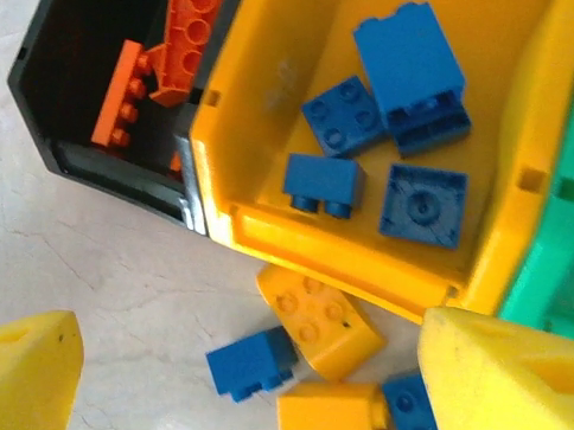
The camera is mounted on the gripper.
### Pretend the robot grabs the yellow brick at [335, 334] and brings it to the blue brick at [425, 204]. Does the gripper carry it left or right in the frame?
right

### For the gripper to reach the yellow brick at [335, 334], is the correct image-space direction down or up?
down

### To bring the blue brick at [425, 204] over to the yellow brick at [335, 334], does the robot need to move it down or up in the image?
down

